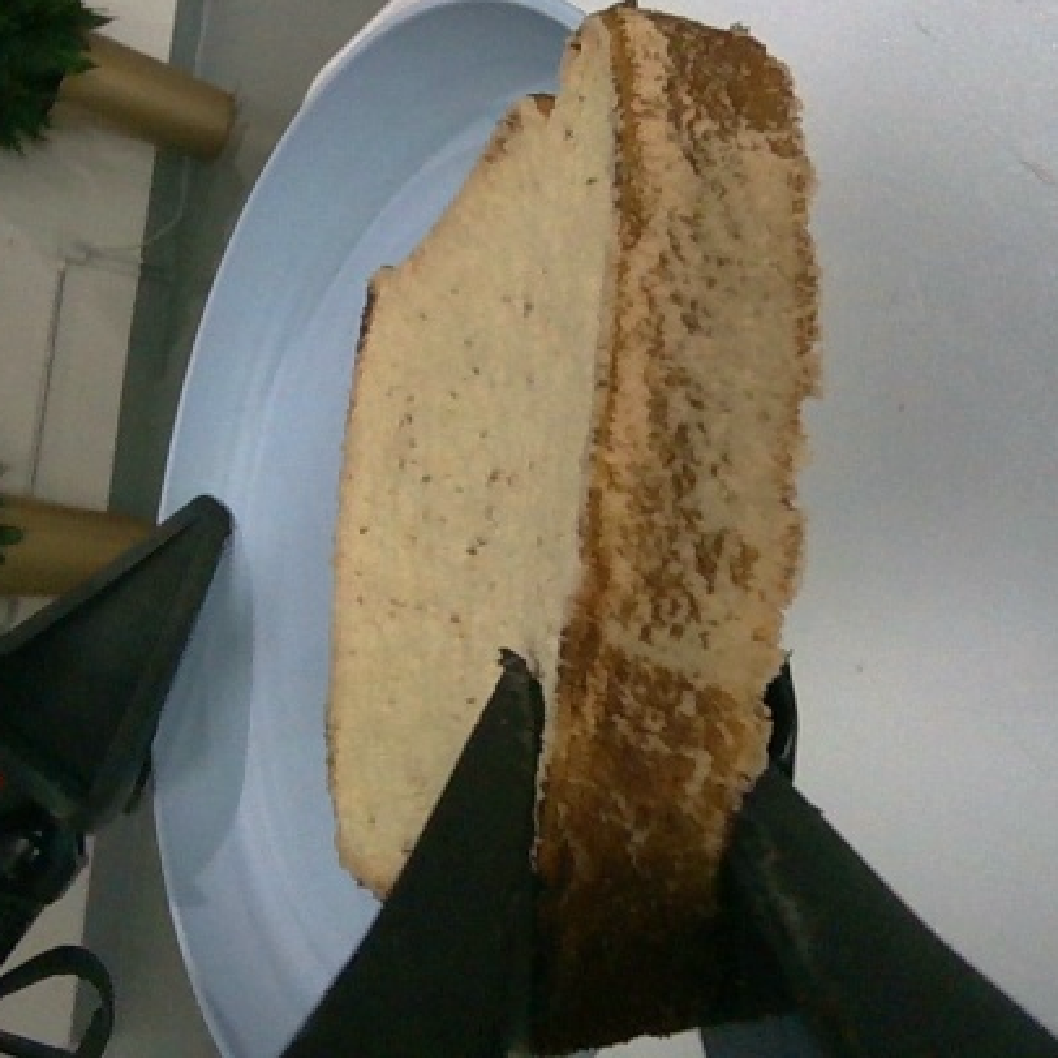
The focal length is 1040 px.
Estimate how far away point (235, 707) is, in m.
0.26
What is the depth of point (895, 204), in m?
0.45
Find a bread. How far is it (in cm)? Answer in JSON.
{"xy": [598, 433], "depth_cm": 7.6}
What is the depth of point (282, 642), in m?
0.25
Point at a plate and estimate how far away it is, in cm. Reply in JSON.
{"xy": [254, 433], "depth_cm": 26.9}
